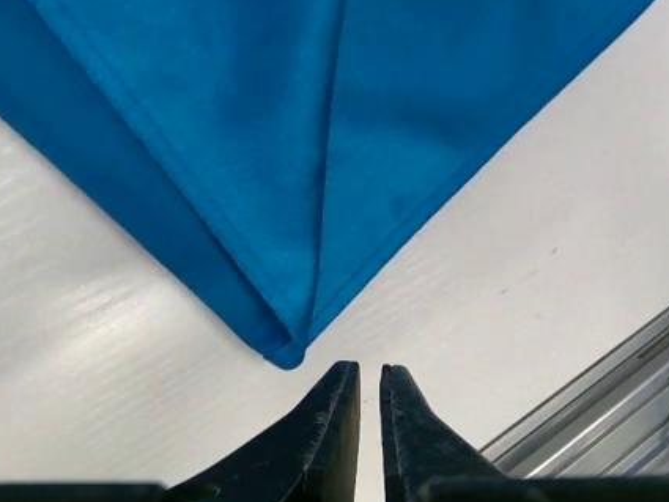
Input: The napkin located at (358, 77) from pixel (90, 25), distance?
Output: 75 millimetres
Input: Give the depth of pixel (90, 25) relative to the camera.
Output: 167 millimetres
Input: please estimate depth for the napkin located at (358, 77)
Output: 197 millimetres
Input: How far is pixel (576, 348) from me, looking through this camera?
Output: 290 millimetres
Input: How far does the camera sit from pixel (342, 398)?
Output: 120 millimetres
